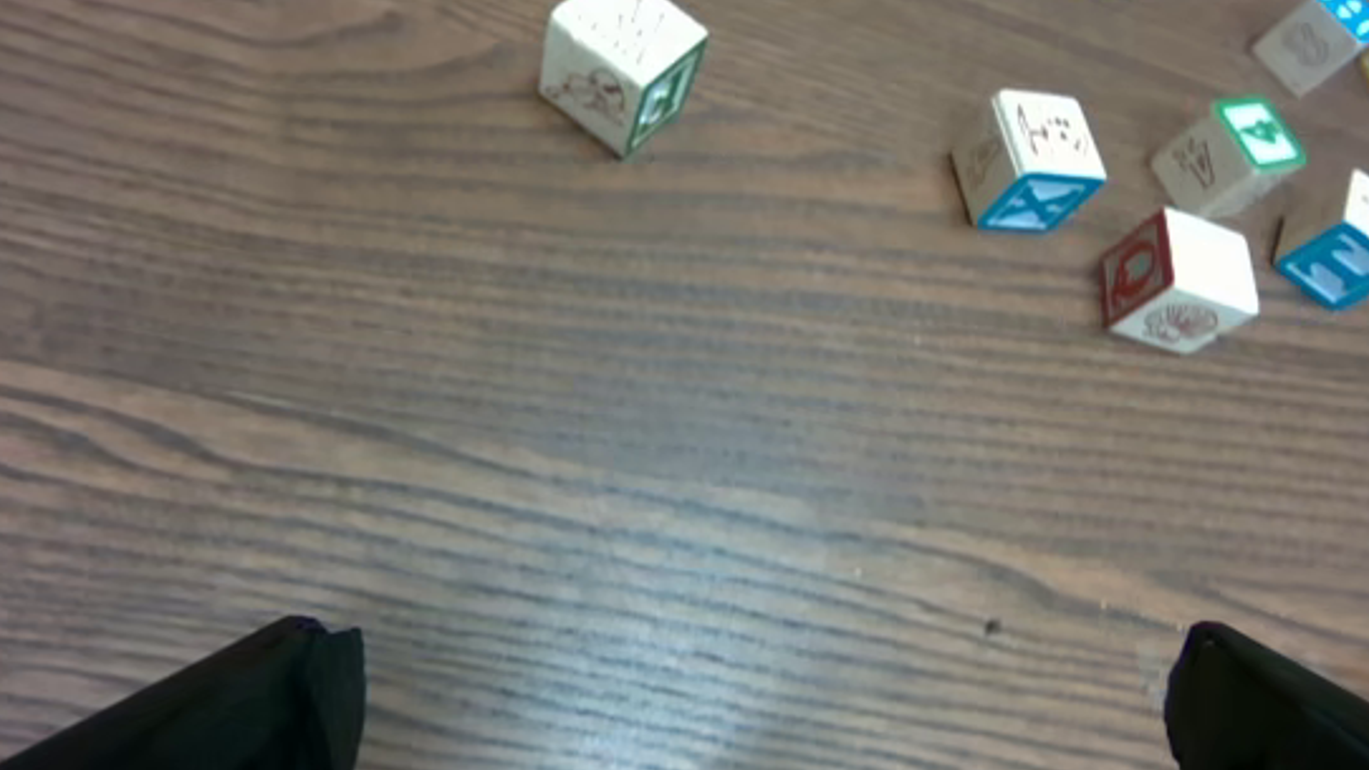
please estimate depth for the blue-marked cube at (1029, 170)
[metres] Format: JSON
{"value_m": 0.235}
Check whether the width of the blue-marked cube at (1029, 170) is under 0.066 metres. Format: JSON
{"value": true}
